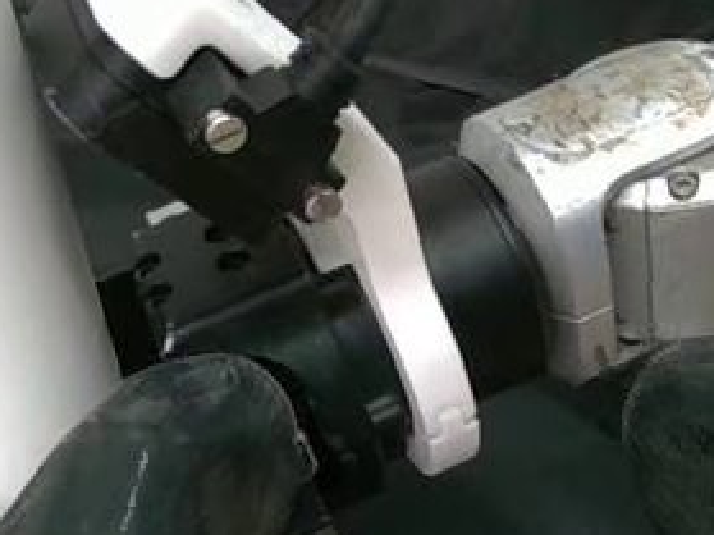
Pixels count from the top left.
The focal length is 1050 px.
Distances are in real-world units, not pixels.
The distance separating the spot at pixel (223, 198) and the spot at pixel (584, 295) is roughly 7.1 cm.
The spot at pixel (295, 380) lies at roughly 17.8 cm from the camera.
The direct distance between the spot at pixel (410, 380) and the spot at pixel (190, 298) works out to 4.2 cm.
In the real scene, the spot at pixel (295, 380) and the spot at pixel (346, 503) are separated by 2.9 cm, point to point.
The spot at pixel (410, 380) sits 18.1 cm from the camera.
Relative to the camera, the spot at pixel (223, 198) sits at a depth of 16.3 cm.
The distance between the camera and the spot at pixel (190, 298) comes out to 18.6 cm.
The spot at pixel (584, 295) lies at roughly 19.3 cm from the camera.
